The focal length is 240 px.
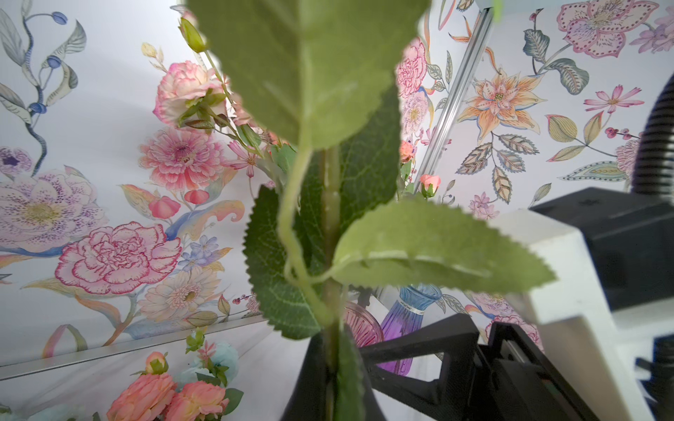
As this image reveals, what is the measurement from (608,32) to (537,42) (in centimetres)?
13.2

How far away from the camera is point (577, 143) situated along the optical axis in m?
0.564

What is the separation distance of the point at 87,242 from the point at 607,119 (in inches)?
40.96

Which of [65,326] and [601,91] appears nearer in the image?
[65,326]

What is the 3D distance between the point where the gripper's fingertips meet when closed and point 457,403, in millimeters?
112

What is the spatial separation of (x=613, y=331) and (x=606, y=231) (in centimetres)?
3.2

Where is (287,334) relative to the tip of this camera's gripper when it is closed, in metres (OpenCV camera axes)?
(-0.020, 0.002, 0.007)

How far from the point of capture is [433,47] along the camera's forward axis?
663mm

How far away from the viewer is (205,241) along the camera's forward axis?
18.66 inches

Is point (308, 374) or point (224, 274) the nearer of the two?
point (308, 374)

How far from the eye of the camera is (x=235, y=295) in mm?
559

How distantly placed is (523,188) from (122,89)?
2.846 ft

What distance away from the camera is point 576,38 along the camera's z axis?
22.88 inches

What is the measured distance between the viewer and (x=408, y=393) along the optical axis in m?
0.150

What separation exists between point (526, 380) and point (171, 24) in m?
0.510

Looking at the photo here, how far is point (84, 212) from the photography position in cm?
35.3

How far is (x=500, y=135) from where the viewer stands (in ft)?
2.248

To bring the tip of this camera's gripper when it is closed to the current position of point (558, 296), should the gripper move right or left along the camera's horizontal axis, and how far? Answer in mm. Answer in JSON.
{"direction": "right", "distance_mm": 73}

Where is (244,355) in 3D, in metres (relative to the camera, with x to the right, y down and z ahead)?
(-0.184, 0.289, 0.484)

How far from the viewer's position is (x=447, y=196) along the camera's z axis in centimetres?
78.0

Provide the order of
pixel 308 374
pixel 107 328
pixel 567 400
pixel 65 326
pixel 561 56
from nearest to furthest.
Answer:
pixel 308 374 → pixel 567 400 → pixel 65 326 → pixel 107 328 → pixel 561 56

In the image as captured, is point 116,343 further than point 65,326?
Yes

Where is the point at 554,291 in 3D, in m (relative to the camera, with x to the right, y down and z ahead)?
(0.072, 0.026, 0.077)

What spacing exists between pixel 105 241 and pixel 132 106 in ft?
0.677

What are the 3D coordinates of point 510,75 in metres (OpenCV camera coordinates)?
(0.508, -0.349, 0.678)

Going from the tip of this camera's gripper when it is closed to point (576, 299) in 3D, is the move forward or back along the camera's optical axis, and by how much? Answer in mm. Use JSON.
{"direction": "back", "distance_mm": 21}

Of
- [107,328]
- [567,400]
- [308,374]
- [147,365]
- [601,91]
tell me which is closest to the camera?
[308,374]
